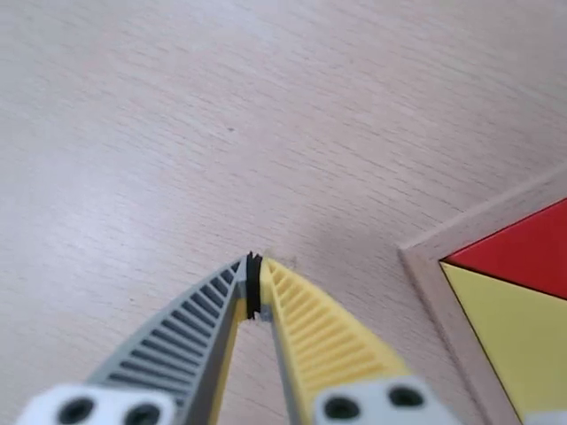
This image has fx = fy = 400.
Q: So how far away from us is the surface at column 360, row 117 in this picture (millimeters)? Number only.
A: 153
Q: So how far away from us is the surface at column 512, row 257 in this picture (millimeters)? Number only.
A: 151
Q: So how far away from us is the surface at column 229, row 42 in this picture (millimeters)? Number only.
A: 152
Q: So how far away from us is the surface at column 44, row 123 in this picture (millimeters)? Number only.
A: 156
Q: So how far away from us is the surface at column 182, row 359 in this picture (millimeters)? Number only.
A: 84
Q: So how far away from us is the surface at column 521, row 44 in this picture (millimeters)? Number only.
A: 150
